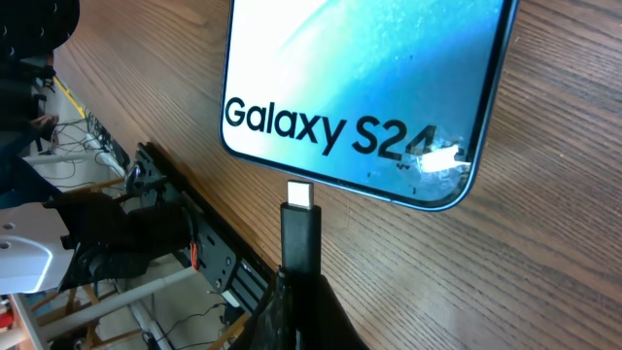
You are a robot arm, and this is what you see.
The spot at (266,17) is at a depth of 8.5 cm.
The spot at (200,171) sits 42.1 cm from the camera.
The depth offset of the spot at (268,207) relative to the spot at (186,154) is -8.0 cm.
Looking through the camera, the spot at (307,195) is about 8.9 cm away.
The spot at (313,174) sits 8.5 cm from the camera.
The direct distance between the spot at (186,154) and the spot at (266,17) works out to 38.4 cm.
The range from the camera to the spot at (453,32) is 6.4 cm.
